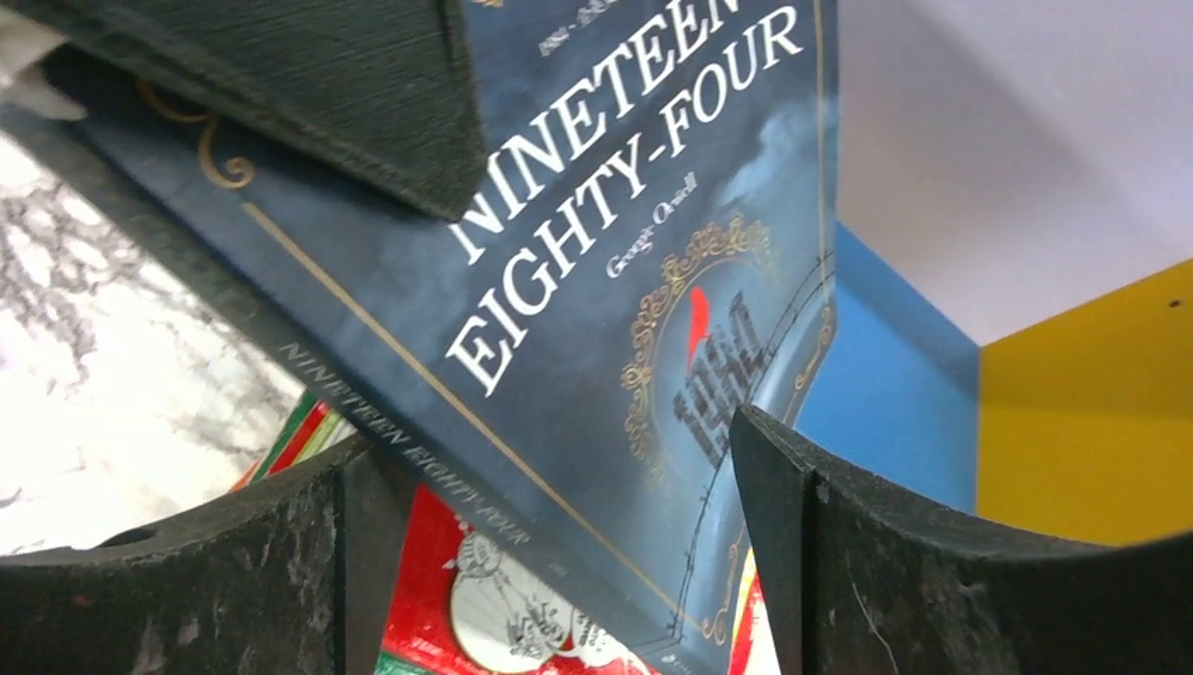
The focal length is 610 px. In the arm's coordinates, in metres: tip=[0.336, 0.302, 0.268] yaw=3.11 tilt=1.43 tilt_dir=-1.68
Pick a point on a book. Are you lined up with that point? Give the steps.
Book: pixel (545, 338)
Where the gripper would land if it went straight down: (573, 416)
Offset right in the image ≈ -0.020 m
Offset up in the image ≈ 0.002 m
Image right, in the arm's axes = (cos(yaw), sin(yaw)) = (cos(3.11), sin(3.11)) = (-1.000, 0.032)
Image up, in the arm's axes = (-sin(yaw), cos(yaw)) = (-0.032, -1.000)
Move = offset right * image right + offset up * image up = -0.020 * (-1.000, 0.032) + 0.002 * (-0.032, -1.000) = (0.020, -0.003) m
Target = tip + move = (0.336, 0.302) + (0.020, -0.003) = (0.356, 0.299) m
Length of the move = sqrt(0.020^2 + (-0.003)^2) = 0.02022 m
Lined up (within 0.02 m)? 0.02022 >= 0.02, so no
